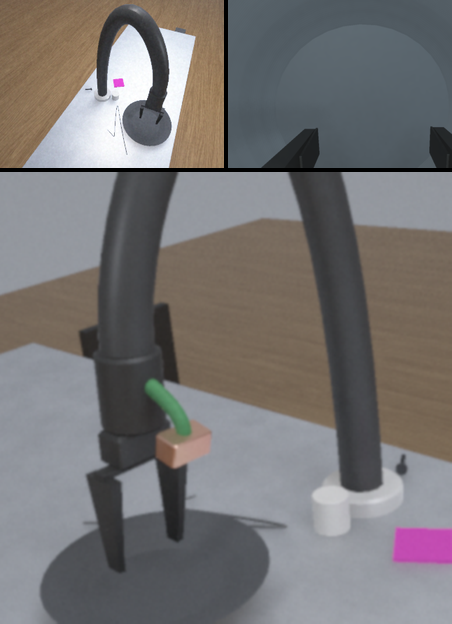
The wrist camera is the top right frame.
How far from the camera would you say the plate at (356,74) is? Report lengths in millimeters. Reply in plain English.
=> Relative to the camera, the plate at (356,74) sits at a depth of 161 mm.
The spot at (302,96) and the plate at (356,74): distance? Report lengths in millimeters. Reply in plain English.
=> The distance from the spot at (302,96) to the plate at (356,74) is 42 mm.
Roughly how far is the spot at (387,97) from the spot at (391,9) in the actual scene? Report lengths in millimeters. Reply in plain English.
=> The segment joining the spot at (387,97) and the spot at (391,9) has a length of 63 mm.
